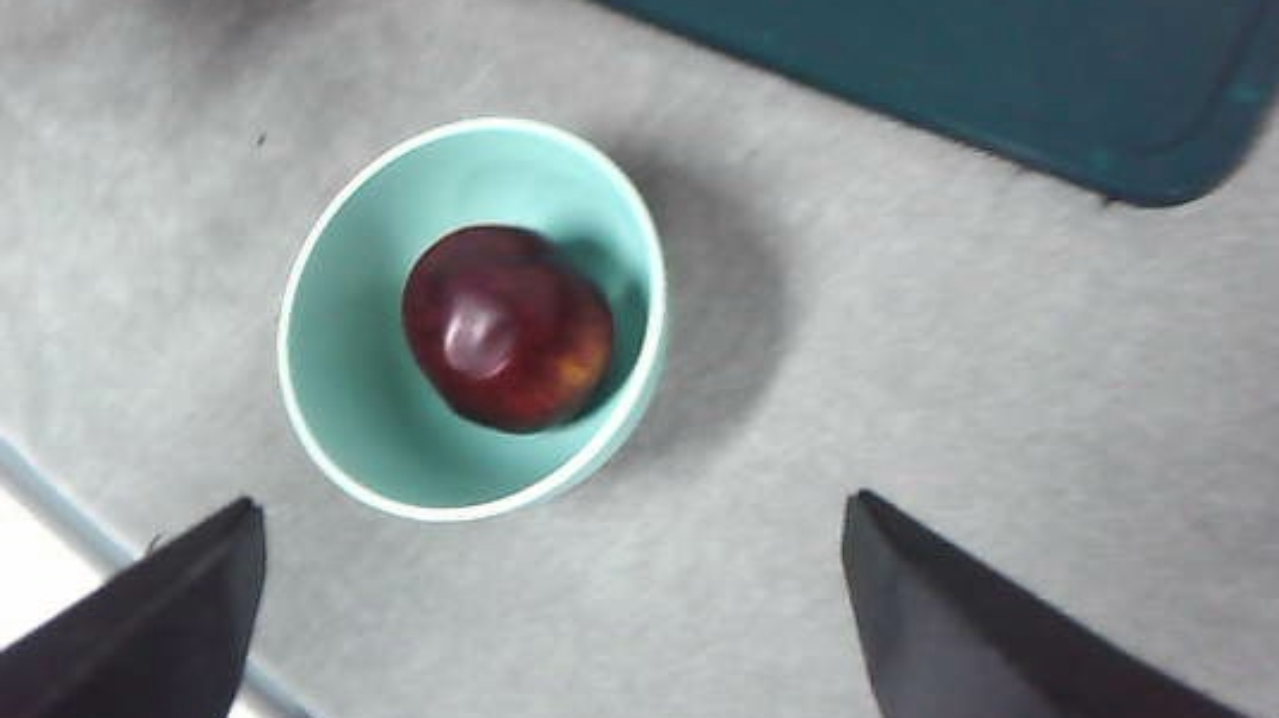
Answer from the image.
Width across the dark maroon plum at <511, 332>, please. (in centimeters) Round it. Say it as you would aloud.
Answer:
Six centimetres
